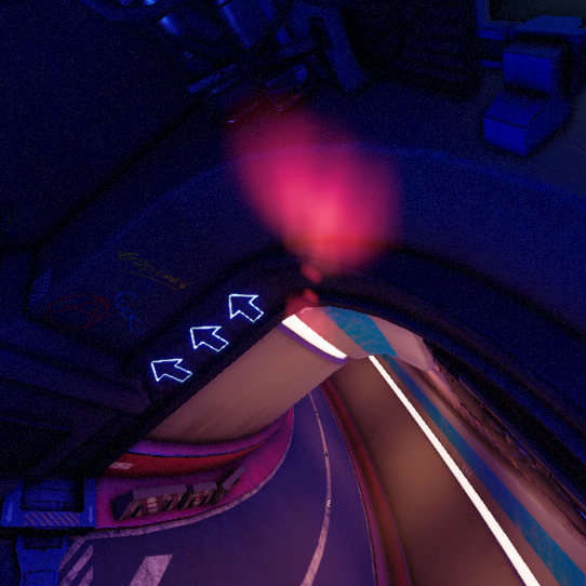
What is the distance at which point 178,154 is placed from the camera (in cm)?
795

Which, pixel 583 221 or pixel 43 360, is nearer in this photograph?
pixel 583 221

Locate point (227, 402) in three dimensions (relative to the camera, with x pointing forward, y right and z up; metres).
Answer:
(14.00, -2.56, -4.35)

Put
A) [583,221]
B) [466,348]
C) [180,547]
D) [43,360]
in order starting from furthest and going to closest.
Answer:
[180,547], [43,360], [466,348], [583,221]

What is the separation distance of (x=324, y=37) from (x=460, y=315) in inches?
181

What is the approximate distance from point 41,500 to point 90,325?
18.3 ft

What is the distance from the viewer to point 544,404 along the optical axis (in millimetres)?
5995

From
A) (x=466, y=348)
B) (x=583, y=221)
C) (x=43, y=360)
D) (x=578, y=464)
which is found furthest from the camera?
(x=43, y=360)

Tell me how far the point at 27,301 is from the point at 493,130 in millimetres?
9256

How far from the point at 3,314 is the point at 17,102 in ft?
15.1

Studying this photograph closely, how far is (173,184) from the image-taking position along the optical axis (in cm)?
723

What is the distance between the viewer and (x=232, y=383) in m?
13.2

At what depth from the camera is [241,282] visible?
29.9 ft

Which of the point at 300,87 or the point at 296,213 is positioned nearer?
the point at 300,87

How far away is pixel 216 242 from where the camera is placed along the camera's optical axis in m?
8.39

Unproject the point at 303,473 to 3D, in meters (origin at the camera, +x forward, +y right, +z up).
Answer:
(25.05, 0.80, -12.88)

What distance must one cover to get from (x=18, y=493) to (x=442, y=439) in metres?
32.5

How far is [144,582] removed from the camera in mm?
10889

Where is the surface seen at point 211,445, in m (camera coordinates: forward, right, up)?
(15.81, -3.60, -6.82)

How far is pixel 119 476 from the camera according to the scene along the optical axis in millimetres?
12534

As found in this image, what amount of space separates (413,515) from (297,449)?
1158 centimetres

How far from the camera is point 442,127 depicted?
4081 mm

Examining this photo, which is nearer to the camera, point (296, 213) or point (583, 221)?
point (583, 221)
